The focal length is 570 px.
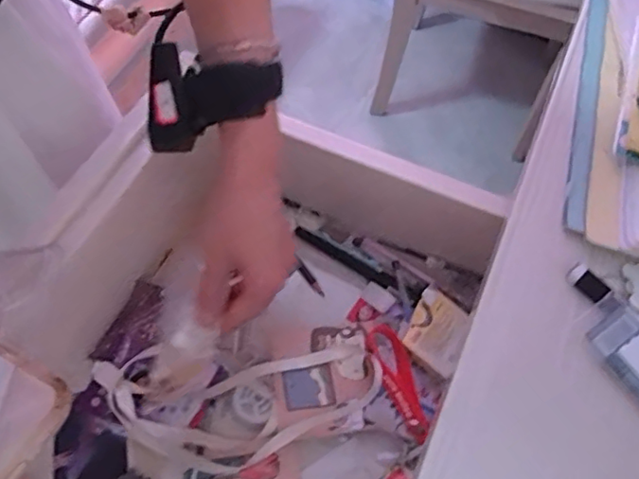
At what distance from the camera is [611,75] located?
429mm

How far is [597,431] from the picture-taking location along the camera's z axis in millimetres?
316

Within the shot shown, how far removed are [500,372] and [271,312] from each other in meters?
0.252

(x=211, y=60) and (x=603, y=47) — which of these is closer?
(x=211, y=60)

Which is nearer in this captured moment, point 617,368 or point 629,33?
point 617,368

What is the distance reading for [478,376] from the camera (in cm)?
33.4

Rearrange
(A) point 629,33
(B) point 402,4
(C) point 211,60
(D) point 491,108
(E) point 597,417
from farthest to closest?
(D) point 491,108
(B) point 402,4
(A) point 629,33
(C) point 211,60
(E) point 597,417

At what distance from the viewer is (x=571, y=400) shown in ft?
1.062

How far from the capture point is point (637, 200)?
0.367 metres

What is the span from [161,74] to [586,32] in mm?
360

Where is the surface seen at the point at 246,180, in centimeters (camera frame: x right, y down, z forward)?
(-5.0, -4.2, 40.6)

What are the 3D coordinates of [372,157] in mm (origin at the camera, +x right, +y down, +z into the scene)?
(45, -68, 468)

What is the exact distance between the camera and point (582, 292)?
0.349 m

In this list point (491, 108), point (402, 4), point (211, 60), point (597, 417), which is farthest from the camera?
point (491, 108)

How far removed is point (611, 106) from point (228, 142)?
0.288m

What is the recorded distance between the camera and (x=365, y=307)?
51.2 centimetres

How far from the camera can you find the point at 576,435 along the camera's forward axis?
0.316 metres

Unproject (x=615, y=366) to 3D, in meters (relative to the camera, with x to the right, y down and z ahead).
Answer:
(0.176, 0.076, 0.322)

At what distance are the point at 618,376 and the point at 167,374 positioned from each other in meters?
0.321

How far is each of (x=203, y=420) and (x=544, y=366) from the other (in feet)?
0.899

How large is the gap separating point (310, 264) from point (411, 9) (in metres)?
0.755

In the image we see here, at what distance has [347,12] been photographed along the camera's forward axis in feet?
5.529

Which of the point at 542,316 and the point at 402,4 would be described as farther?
the point at 402,4
